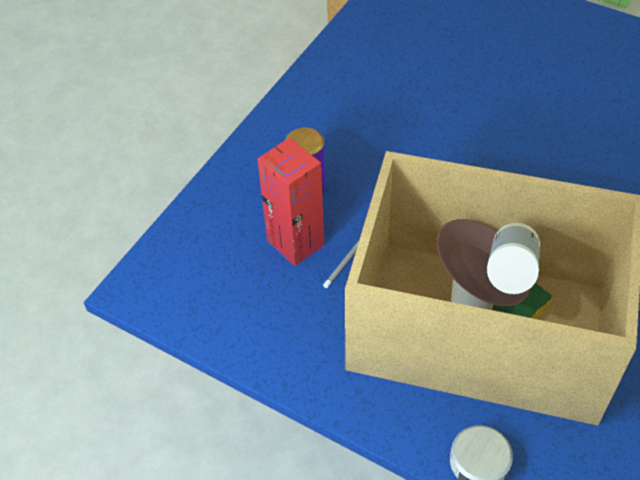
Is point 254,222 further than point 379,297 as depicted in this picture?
Yes

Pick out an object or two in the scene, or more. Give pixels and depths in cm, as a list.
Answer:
- plate (471, 260): 135.3 cm
- can (481, 454): 125.2 cm

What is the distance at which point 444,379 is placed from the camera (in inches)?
52.09

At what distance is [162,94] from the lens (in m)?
2.649

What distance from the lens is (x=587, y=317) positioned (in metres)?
1.422

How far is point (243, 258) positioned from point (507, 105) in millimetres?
604

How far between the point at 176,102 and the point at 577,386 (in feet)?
5.573

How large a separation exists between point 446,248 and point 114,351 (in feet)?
3.481

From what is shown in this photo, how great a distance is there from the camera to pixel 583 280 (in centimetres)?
145.4

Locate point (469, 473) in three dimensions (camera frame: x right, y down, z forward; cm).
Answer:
(20.6, 32.2, 123.6)

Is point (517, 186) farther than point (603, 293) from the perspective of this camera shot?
No

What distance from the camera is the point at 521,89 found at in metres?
1.746

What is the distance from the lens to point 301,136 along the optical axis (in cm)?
151.5

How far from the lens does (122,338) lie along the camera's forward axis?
2139 mm

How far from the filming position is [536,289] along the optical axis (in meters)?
1.418

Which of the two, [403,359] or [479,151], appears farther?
[479,151]

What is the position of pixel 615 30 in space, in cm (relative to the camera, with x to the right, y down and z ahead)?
(60.8, -43.1, 184.5)

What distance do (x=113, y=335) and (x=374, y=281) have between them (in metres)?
0.945
